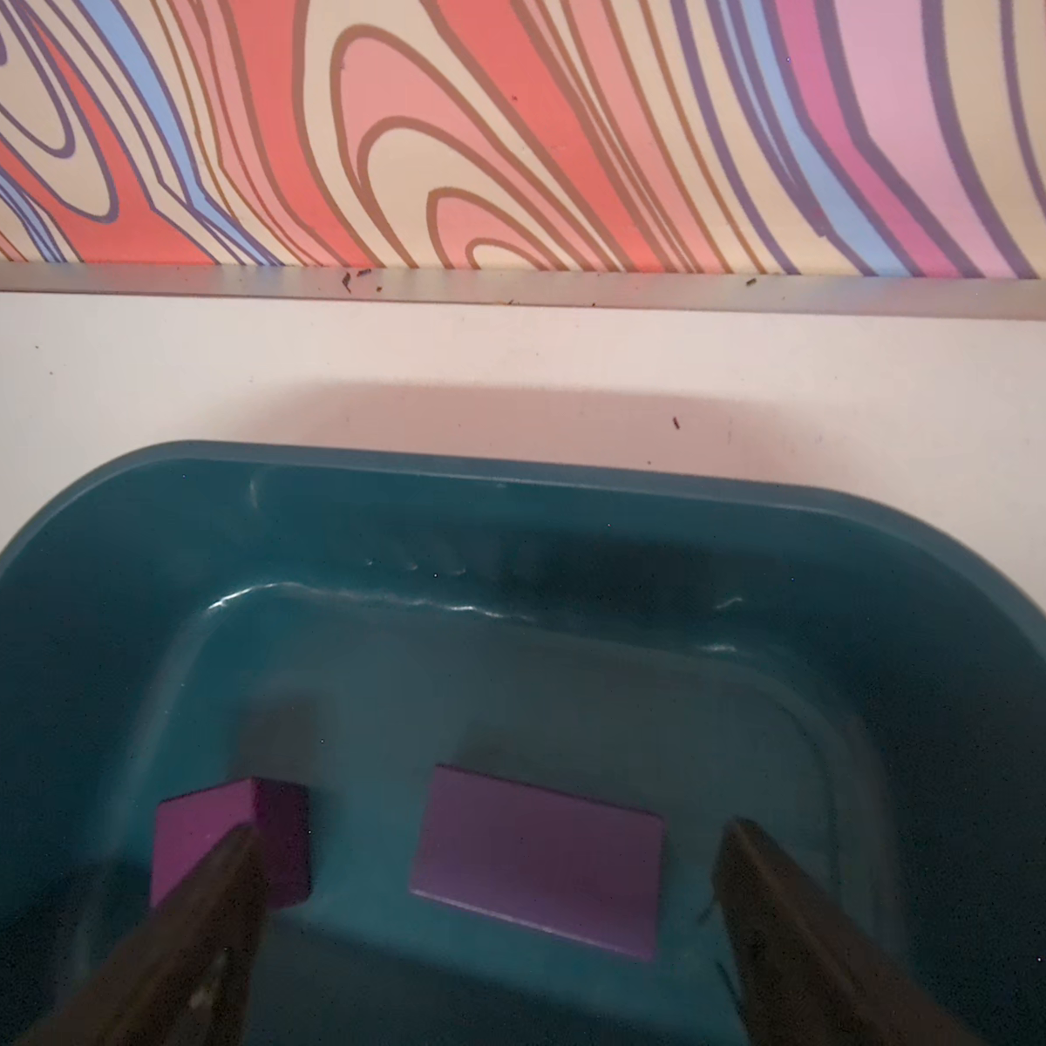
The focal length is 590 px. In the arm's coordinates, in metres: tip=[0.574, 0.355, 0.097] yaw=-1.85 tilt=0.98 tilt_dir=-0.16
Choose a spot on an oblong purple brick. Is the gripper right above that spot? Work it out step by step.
Oblong purple brick: pixel (536, 860)
Spot straight below the gripper: (533, 863)
Offset right in the picture: about 0.001 m
Offset up in the picture: about 0.001 m
Picture right, in the arm's axes = (cos(yaw), sin(yaw)) = (cos(-1.85), sin(-1.85)) = (-0.276, -0.961)
Picture up, in the arm's axes = (-sin(yaw), cos(yaw)) = (0.961, -0.276)
Move = offset right * picture right + offset up * picture up = 0.001 * (-0.276, -0.961) + 0.001 * (0.961, -0.276) = (0.001, -0.001) m
Goal = tip + move = (0.574, 0.355) + (0.001, -0.001) = (0.575, 0.354) m
Distance to move = sqrt(0.001^2 + (-0.001)^2) = 0.001 m
Lined up (within 0.02 m)? 0.001 < 0.02, so yes
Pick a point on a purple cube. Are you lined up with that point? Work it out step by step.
Purple cube: pixel (195, 832)
Spot straight below the gripper: (533, 863)
Offset right in the picture: about -0.087 m
Offset up in the picture: about 0.005 m
Picture right, in the arm's axes = (cos(yaw), sin(yaw)) = (cos(-1.85), sin(-1.85)) = (-0.276, -0.961)
Picture up, in the arm's axes = (-sin(yaw), cos(yaw)) = (0.961, -0.276)
Move = offset right * picture right + offset up * picture up = -0.087 * (-0.276, -0.961) + 0.005 * (0.961, -0.276) = (0.029, 0.082) m
Goal = tip + move = (0.574, 0.355) + (0.029, 0.082) = (0.603, 0.437) m
Distance to move = sqrt(0.029^2 + 0.082^2) = 0.087 m
Lined up (within 0.02 m)? 0.087 >= 0.02, so no
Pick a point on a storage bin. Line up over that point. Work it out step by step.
Storage bin: pixel (584, 507)
Spot straight below the gripper: (533, 863)
Offset right in the picture: about 0.019 m
Offset up in the picture: about 0.069 m
Picture right, in the arm's axes = (cos(yaw), sin(yaw)) = (cos(-1.85), sin(-1.85)) = (-0.276, -0.961)
Picture up, in the arm's axes = (-sin(yaw), cos(yaw)) = (0.961, -0.276)
Move = offset right * picture right + offset up * picture up = 0.019 * (-0.276, -0.961) + 0.069 * (0.961, -0.276) = (0.061, -0.037) m
Goal = tip + move = (0.574, 0.355) + (0.061, -0.037) = (0.635, 0.318) m
Distance to move = sqrt(0.061^2 + (-0.037)^2) = 0.071 m
Lined up to begin with (within 0.02 m)? 0.071 >= 0.02, so no
